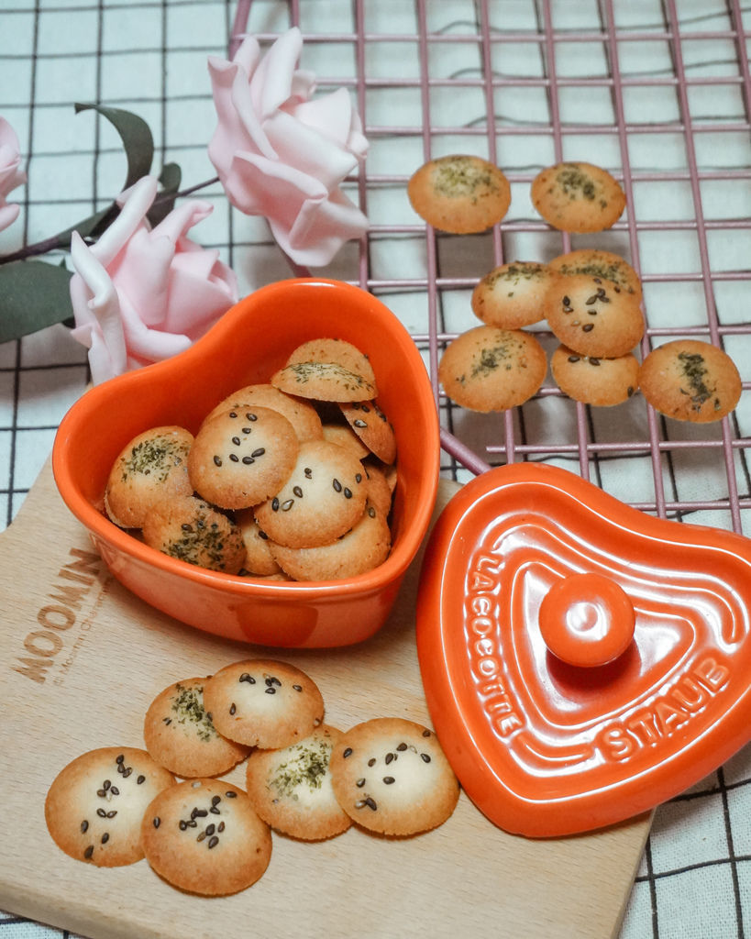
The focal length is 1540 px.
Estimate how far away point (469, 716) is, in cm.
42.8
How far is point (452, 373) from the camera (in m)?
0.47
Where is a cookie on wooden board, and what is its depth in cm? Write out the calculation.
Pixel: (104, 804)
Opposite edges: (67, 854), (145, 750)
Span in pixels = sqrt((145 - 67)^2 + (854 - 750)^2) = 130 px
Actual span ≈ 3.6 cm
Depth = focal length * actual span / span in pixels = 1540 * 3.6 / 130 = 42.6 cm
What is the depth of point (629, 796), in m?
0.42
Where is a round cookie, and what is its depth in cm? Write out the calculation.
Pixel: (205, 837)
Opposite edges: (147, 812), (268, 865)
Span in pixels = sqrt((268 - 147)^2 + (865 - 812)^2) = 132 px
Actual span ≈ 3.6 cm
Depth = focal length * actual span / span in pixels = 1540 * 3.6 / 132 = 42.0 cm
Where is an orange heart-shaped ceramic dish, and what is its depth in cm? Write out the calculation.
Pixel: (193, 399)
Opposite edges: (140, 596), (391, 312)
Span in pixels = sqrt((391 - 140)^2 + (596 - 312)^2) = 379 px
Actual span ≈ 10.7 cm
Depth = focal length * actual span / span in pixels = 1540 * 10.7 / 379 = 43.5 cm
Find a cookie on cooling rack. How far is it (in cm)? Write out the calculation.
Pixel: (491, 368)
Opposite edges: (438, 376), (546, 360)
Span in pixels = sqrt((546 - 438)^2 + (376 - 360)^2) = 109 px
Actual span ≈ 3.3 cm
Depth = focal length * actual span / span in pixels = 1540 * 3.3 / 109 = 46.6 cm
